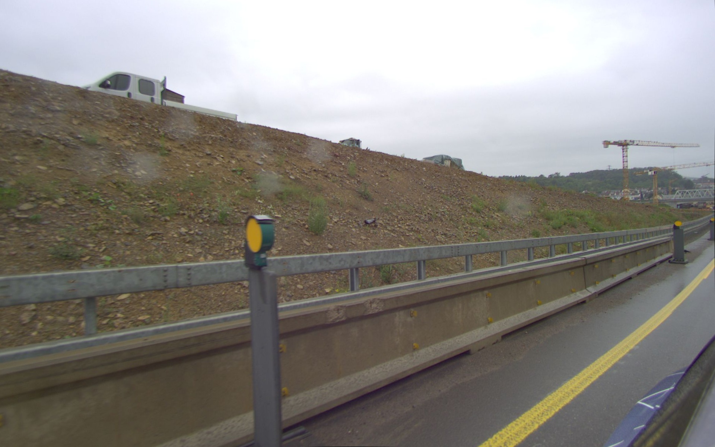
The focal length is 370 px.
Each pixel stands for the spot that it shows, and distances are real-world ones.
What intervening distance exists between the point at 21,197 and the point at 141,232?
1904mm

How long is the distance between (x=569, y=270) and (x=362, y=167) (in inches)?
416

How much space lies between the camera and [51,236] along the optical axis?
5.62m

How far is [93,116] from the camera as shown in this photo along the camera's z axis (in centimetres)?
945

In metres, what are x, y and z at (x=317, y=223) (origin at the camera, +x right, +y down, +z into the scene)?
(-0.83, 0.10, 8.82)

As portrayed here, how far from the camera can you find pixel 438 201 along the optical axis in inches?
658

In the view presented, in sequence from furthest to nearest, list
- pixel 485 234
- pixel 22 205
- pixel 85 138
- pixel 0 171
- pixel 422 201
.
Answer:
pixel 422 201 > pixel 485 234 > pixel 85 138 > pixel 0 171 > pixel 22 205

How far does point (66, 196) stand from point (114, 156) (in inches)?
78.9

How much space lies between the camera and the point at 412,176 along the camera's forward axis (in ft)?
61.3

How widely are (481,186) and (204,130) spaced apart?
17489 millimetres

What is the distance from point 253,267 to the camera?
273 inches

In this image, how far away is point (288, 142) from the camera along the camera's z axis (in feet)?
48.7

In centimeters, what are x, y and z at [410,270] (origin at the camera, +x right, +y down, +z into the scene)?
(142, 122, 912)

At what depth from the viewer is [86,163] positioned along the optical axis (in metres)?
7.72

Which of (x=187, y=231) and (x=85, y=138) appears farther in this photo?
(x=85, y=138)

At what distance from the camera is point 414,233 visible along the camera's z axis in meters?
11.6

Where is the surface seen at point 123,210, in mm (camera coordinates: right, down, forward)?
(-4261, -158, 6865)

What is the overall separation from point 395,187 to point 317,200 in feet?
18.6

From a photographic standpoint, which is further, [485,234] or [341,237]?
[485,234]

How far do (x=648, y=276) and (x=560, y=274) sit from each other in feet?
18.3

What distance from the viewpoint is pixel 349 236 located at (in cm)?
960

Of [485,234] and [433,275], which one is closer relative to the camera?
[433,275]

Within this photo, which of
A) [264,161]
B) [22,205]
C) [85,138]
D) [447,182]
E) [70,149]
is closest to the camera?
[22,205]
